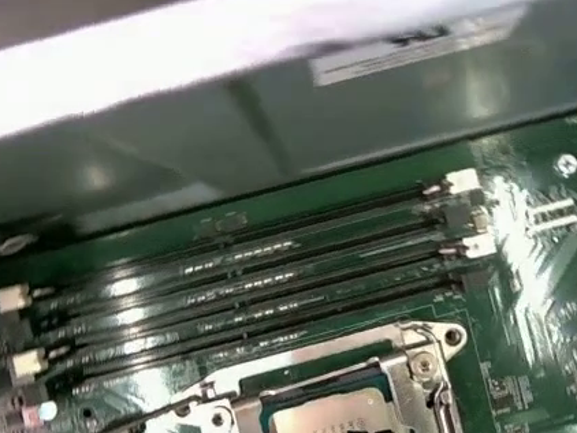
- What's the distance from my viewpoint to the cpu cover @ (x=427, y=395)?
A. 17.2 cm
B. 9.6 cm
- A.
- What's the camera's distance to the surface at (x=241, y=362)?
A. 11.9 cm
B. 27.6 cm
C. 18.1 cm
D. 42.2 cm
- C.
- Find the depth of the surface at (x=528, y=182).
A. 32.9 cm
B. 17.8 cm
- B.
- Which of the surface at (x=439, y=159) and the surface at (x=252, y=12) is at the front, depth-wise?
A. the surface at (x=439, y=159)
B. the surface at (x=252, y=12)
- B.
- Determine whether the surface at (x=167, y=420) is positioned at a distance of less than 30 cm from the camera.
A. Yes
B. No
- A.
